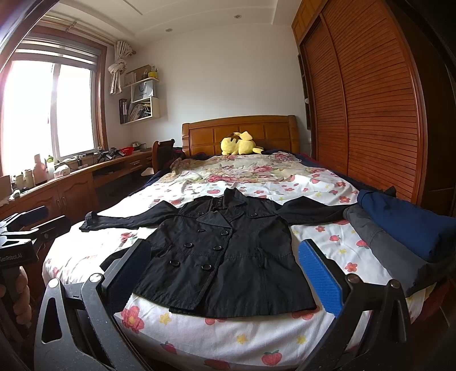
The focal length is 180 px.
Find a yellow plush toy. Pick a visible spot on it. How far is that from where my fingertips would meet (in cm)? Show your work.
Where the fingertips would meet: at (224, 239), depth ≈ 12.9 cm
Yellow plush toy: at (239, 143), depth ≈ 183.6 cm
Forward = object depth − fingertip depth = 183.6 − 12.9 = 170.7 cm
Right of the fingertips ≈ 18.3 cm
Down from the fingertips ≈ -54.7 cm
Total distance = √(forward² + right² + down²) = √(170.7² + 18.3² + (-54.7)²) = 180.2 cm
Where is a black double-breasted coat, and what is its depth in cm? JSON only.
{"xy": [222, 258], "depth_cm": 42.1}
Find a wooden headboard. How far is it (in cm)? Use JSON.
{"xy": [271, 131], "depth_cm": 193.2}
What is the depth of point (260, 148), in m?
1.778
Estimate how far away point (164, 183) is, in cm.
126.4
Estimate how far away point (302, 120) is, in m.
1.922
